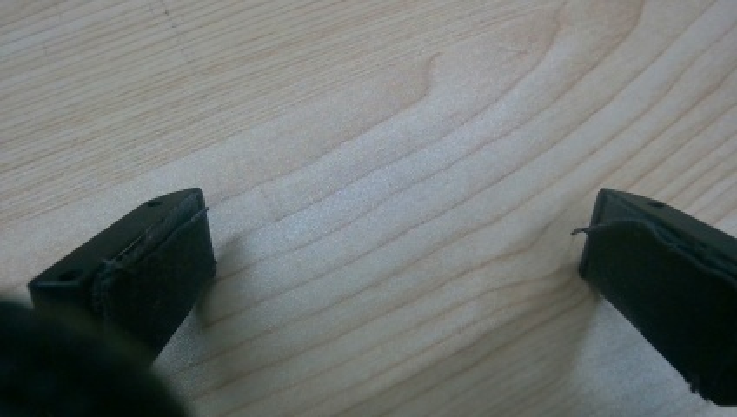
- I'd like to know which is nearer the camera: the spot at (75,228) or the spot at (652,277). Answer in a sentence.
- The closer one is the spot at (652,277).
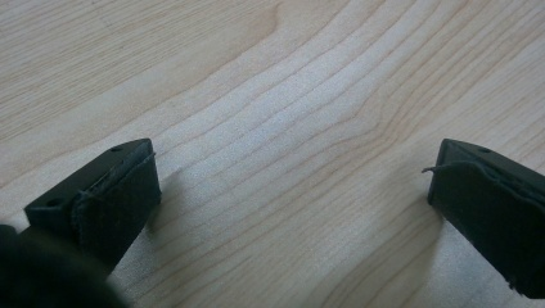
- I'd like to know which is nearer the camera: the spot at (459,105) or the spot at (251,277). Answer in a sentence.
- The closer one is the spot at (251,277).
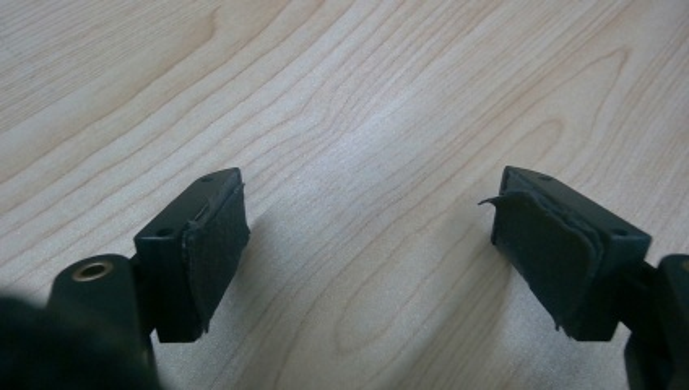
- I'd like to know which is nearer the camera: the spot at (335,312) or the spot at (405,138). Answer in a sentence.
- The closer one is the spot at (335,312).
